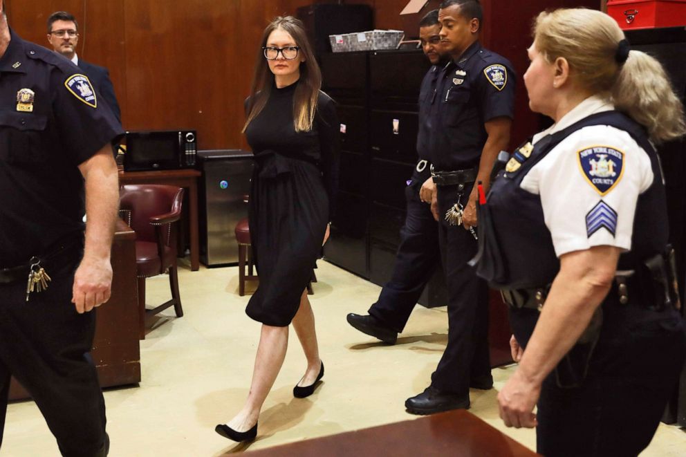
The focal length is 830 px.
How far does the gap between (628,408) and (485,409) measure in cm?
189

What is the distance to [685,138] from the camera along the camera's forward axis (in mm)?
3223

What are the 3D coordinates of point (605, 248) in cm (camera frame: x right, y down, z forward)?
(51, 4, 161)

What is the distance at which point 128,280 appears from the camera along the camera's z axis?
3750 mm

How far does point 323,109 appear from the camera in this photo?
3.39m

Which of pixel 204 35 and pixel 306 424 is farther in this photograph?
pixel 204 35

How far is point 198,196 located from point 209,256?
0.49m

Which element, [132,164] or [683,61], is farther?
[132,164]

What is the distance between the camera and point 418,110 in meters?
5.04

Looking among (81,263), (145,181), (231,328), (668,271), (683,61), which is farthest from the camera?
(145,181)

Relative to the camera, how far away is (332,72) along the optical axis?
6.03 m

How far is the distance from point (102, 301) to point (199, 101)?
4555 mm

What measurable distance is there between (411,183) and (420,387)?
1004 mm

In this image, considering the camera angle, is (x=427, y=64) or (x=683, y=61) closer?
(x=683, y=61)

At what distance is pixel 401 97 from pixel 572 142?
361 cm

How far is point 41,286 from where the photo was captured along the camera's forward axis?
2297mm

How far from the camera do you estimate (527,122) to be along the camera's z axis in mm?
3859

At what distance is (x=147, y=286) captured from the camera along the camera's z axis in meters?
5.72

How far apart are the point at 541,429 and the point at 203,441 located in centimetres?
177

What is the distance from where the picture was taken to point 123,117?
644 centimetres

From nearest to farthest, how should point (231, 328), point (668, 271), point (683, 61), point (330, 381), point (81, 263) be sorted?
1. point (668, 271)
2. point (81, 263)
3. point (683, 61)
4. point (330, 381)
5. point (231, 328)

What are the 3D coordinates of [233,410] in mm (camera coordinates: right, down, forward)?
(-472, 784, 3590)

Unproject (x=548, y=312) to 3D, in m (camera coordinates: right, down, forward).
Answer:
(0.40, 0.16, 1.64)
